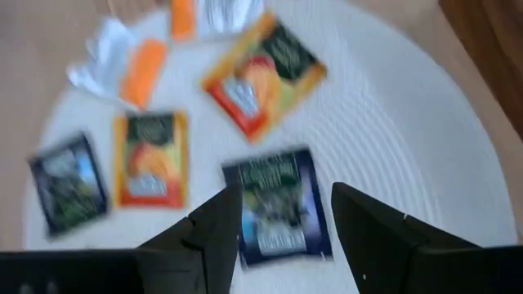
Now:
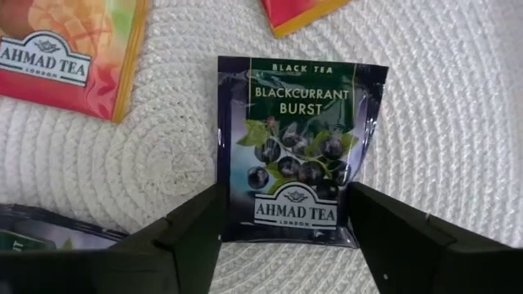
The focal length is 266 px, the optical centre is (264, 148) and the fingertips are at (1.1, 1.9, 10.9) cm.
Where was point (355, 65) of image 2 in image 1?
[293, 151]
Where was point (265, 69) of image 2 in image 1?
[249, 163]
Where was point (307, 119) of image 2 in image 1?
[276, 186]
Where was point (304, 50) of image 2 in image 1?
[269, 146]
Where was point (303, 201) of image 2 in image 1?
[283, 233]
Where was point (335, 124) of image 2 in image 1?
[292, 185]
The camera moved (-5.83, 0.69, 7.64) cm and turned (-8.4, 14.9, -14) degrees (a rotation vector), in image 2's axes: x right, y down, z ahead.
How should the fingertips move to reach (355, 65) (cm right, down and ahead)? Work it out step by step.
Same point in image 1: (293, 151)
Lens distortion: small
Corrected for the turn = (293, 151) rotated by (8.4, -14.9, 14) degrees = (227, 110)
Parallax in x = 227 - 355 = -128 px
Pixels from centre = 227 - 264 = -37 px
Depth = (focal length * move right - pixels from centre * move ahead) / parallax = (266 * (-5.83) - (-37) * 7.64) / (-128) = (-1550.78 - (-282.68)) / (-128) = -1268.1 / (-128) = 9.9 cm
Right of the camera = (x - centre x) * depth / focal length = (355 - 264) * 9.9 / 266 = 3.4 cm
Down from the camera = (y - centre y) * depth / focal length = (65 - 148) * 9.9 / 266 = -3.1 cm
Offset = (right, down, depth) - fingertips = (3.4, -3.1, 9.9) - (1.1, 1.9, 10.9) = (2.3, -5.0, -1.0) cm
Between the fingers? no
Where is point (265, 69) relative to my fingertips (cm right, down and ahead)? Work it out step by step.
Same point in image 1: (249, 163)
Lens distortion: small
Corrected for the turn = (249, 163) rotated by (8.4, -14.9, 14) degrees = (179, 111)
Parallax in x = 179 - 265 = -86 px
Pixels from centre = 179 - 264 = -85 px
Depth = (focal length * move right - pixels from centre * move ahead) / parallax = (266 * (-5.83) - (-85) * 7.64) / (-86) = (-1550.78 - (-649.4)) / (-86) = -901.38 / (-86) = 10.5 cm
Right of the camera = (x - centre x) * depth / focal length = (265 - 264) * 10.5 / 266 = 0.0 cm
Down from the camera = (y - centre y) * depth / focal length = (69 - 148) * 10.5 / 266 = -3.1 cm
Offset = (right, down, depth) - fingertips = (0.0, -3.1, 10.5) - (1.1, 1.9, 10.9) = (-1.1, -5.0, -0.4) cm
Between the fingers? no
